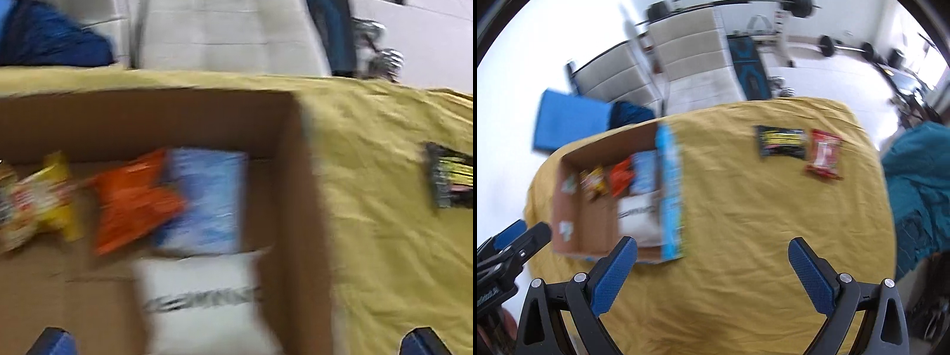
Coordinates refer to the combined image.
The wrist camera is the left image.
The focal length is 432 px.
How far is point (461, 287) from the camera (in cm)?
40.9
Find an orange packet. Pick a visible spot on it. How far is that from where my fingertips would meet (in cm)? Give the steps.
Where the fingertips would meet: pixel (235, 319), depth ~ 13.1 cm
Orange packet: pixel (132, 202), depth ~ 34.8 cm
Forward = object depth - fingertip depth = 34.8 - 13.1 = 21.7 cm
Right of the fingertips ~ -8.5 cm
Down from the fingertips ~ -3.9 cm
Total distance = sqrt(forward**2 + right**2 + down**2) = sqrt(21.7**2 + (-8.5)**2 + (-3.9)**2) = 23.6 cm
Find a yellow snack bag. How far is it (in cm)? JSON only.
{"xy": [33, 202], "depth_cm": 33.9}
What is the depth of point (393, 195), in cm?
43.9
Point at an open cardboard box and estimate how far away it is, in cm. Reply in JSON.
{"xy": [318, 223], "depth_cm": 31.2}
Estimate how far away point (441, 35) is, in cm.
162.9
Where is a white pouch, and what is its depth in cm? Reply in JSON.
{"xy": [205, 322], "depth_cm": 30.9}
